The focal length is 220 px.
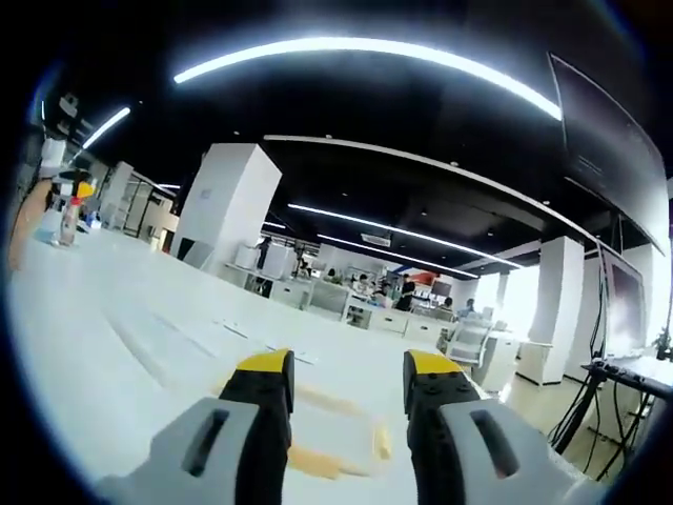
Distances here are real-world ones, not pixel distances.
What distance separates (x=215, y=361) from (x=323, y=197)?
14.765 ft

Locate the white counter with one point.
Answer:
(126, 348)

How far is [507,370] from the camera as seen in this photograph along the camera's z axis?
2.077 metres

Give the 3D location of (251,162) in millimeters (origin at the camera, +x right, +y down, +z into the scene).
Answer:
(-1487, -1445, 2973)

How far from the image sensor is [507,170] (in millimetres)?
2319

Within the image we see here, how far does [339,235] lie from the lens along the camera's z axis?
195.84 inches

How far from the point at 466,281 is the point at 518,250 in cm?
153.4

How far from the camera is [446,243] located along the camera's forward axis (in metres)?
4.778

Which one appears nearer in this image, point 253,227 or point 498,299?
point 253,227

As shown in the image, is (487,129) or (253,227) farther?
(253,227)

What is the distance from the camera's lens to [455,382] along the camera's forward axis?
0.239 ft

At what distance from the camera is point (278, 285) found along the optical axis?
8.118 feet

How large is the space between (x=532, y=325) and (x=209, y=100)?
6.770 m

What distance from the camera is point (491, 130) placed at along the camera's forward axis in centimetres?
185.2

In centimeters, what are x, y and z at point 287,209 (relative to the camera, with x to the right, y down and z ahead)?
(-143.8, -109.9, 504.4)

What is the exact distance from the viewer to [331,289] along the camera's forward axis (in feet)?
7.772

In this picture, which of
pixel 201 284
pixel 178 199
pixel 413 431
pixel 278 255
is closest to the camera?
pixel 413 431

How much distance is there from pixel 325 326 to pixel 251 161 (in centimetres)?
307.2
